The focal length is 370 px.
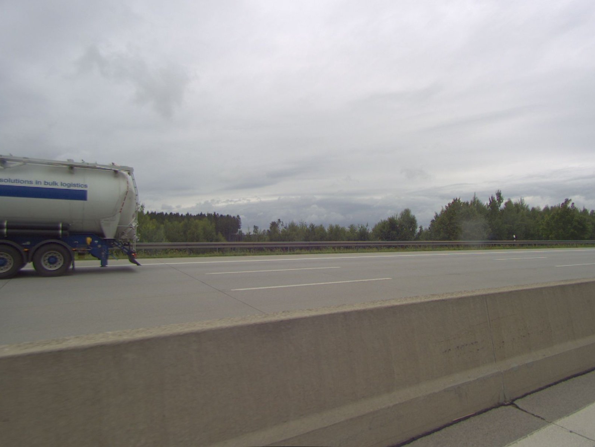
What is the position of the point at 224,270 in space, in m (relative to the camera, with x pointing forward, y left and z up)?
(13.19, 2.63, -1.65)

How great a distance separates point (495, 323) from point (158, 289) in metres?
8.07

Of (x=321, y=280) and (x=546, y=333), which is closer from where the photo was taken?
(x=546, y=333)

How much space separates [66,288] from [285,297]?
571 cm

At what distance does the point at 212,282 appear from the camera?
10.7m

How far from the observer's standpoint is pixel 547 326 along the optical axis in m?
3.89

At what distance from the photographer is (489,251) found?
86.5 ft

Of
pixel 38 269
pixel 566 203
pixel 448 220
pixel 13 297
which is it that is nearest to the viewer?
pixel 13 297

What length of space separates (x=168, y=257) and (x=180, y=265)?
3.14 meters

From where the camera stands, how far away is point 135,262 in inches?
601

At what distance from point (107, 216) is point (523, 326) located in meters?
12.8

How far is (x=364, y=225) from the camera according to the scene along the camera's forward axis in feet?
247

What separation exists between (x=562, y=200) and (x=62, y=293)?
206 feet

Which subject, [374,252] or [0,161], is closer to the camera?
[0,161]

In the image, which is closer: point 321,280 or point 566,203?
point 321,280

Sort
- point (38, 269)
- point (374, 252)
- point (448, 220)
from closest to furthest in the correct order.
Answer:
1. point (38, 269)
2. point (374, 252)
3. point (448, 220)

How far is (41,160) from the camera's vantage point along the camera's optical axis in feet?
39.3

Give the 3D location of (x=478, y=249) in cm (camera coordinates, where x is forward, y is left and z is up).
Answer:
(2835, -1386, -191)

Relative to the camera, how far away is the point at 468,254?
22.7 meters

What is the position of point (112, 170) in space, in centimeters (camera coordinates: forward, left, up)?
(1299, 661, 180)

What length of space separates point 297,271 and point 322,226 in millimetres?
64831

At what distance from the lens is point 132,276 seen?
11.4 meters

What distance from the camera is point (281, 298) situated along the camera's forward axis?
865 cm
